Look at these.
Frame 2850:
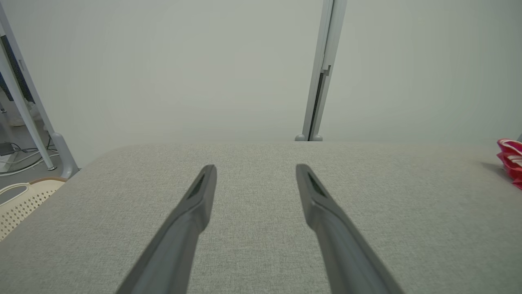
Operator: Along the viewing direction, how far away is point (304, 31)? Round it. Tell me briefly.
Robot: It's roughly 65 centimeters from the lens.
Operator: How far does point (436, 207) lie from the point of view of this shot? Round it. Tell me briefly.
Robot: I'd estimate 29 centimeters.
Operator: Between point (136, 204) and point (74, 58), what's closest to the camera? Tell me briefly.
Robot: Point (136, 204), it seems.
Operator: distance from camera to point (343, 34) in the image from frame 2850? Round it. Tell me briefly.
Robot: Approximately 66 centimeters.
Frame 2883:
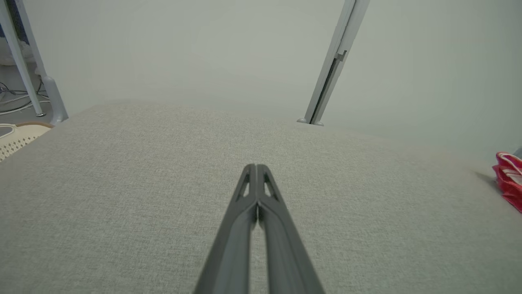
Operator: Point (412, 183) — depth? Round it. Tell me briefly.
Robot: Approximately 34 centimeters.
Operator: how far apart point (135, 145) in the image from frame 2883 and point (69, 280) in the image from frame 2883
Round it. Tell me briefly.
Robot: About 18 centimeters apart.
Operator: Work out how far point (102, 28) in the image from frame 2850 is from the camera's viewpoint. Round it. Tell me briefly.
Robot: 60 centimeters from the camera.
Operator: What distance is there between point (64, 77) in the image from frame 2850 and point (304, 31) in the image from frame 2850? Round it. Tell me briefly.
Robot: Roughly 85 centimeters in a straight line.
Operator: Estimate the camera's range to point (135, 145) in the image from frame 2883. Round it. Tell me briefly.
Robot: 29 centimeters or so.
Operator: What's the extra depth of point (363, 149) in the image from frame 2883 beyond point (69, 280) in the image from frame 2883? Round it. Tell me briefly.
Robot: I'd say 26 centimeters.
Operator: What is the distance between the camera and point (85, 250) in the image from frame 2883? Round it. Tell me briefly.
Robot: About 17 centimeters.
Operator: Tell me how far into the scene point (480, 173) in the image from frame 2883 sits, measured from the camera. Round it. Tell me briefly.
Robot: Maybe 45 centimeters.
